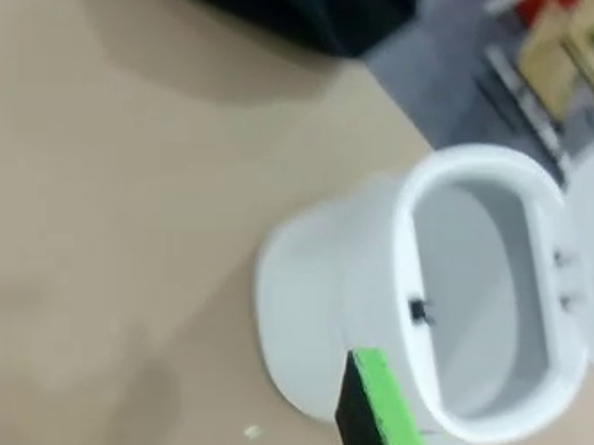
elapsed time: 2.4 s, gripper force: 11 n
i need the depth for pixel x=270, y=43
(Unit: m) Round it. Just the number. -> 0.41
Where along the depth axis is the white bin at x=359, y=288, counting from the camera? (Unit: m) Round it. Just the number. -> 0.27
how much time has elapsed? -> 2.4 s have elapsed.
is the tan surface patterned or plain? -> it looks mostly plain, with a few soft darker patches.
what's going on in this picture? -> a blurry close view shows an open white container on a tan surface, with a bright green and black gripper tip near the bottom edge and some clutter in the top right corner.
